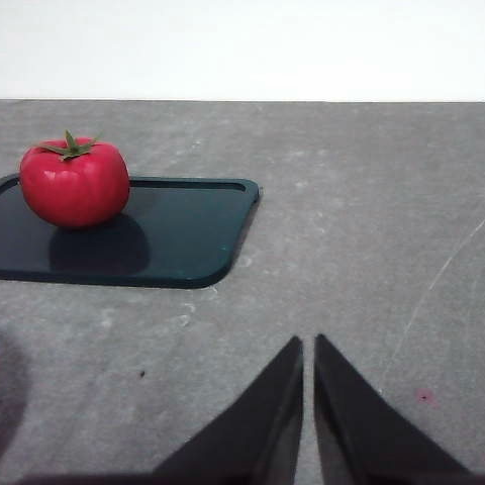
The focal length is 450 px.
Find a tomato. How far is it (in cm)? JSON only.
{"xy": [74, 179], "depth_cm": 35.2}
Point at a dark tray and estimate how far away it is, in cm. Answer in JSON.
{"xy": [175, 236], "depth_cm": 37.5}
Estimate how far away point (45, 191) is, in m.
0.351
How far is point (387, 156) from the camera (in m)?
0.512
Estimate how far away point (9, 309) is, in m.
0.311
